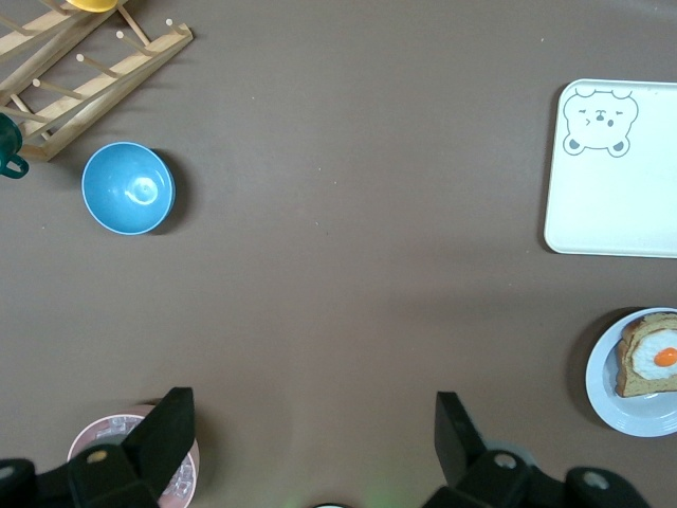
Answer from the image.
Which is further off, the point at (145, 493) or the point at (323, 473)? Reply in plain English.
In terms of distance to the camera, between the point at (145, 493) and the point at (323, 473) the larger belongs to the point at (323, 473).

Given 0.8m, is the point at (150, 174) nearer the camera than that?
yes

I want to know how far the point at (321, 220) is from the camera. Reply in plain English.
By my estimate, the point at (321, 220) is 0.660m from the camera.

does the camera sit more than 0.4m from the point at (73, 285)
yes

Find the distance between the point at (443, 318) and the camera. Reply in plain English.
Along the camera's viewing axis, the point at (443, 318) is 0.680m out.

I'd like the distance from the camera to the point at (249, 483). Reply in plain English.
The distance between the camera and the point at (249, 483) comes out to 0.724m.

